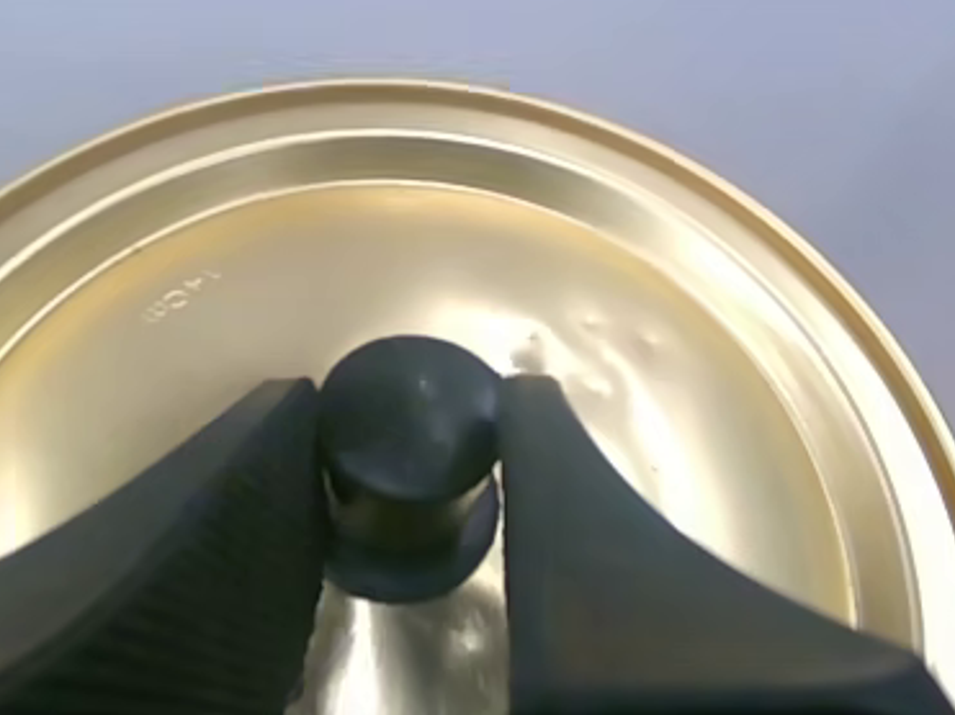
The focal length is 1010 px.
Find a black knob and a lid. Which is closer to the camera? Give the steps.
Black knob: pixel (410, 407), depth ~ 12.0 cm
Lid: pixel (238, 240), depth ~ 18.9 cm
Depths: 12.0 < 18.9
Answer: black knob
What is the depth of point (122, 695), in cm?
7.1
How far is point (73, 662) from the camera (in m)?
0.065
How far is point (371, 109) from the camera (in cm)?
19.6
